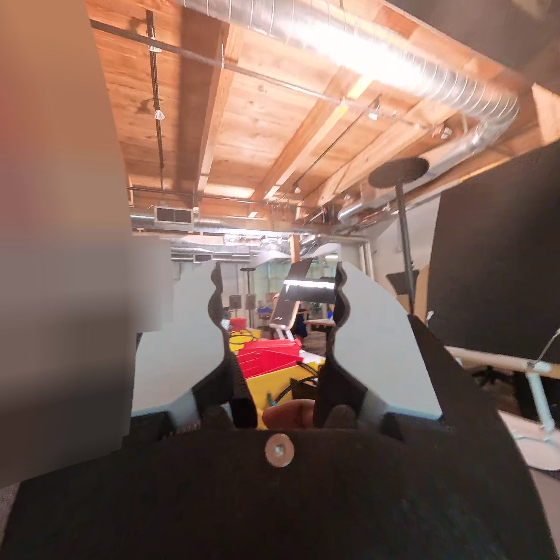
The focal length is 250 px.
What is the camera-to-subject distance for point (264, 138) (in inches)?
145.80

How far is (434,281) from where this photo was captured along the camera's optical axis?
664 millimetres

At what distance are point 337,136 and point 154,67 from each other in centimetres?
248.1

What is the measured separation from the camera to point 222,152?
13.112ft

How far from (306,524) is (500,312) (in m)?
0.64

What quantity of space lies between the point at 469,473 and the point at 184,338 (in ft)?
0.25

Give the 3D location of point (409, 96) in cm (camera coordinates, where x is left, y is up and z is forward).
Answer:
(-159.9, 225.9, 307.6)

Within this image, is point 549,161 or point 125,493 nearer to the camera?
point 125,493

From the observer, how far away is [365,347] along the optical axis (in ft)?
0.26

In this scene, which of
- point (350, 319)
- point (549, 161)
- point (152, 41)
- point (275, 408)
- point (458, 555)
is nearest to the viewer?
point (458, 555)

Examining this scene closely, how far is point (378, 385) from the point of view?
0.219 ft

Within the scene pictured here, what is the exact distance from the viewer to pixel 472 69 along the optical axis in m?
2.55

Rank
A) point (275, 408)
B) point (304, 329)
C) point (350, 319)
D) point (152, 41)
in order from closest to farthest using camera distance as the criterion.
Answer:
1. point (350, 319)
2. point (275, 408)
3. point (152, 41)
4. point (304, 329)

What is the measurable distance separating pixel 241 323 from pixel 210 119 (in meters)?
2.29

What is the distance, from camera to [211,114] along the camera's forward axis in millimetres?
2718

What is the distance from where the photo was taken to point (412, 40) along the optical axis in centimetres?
228.0

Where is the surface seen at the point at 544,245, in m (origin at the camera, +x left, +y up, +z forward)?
(-0.495, 0.064, 0.471)

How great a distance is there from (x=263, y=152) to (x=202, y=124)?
3.539 ft

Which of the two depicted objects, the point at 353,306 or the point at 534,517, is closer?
the point at 534,517

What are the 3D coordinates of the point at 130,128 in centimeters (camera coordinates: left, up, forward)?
(200.3, 201.5, 330.9)

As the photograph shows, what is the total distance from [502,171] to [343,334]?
0.76 meters

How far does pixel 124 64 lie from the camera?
8.077 ft

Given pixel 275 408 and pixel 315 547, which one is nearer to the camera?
pixel 315 547
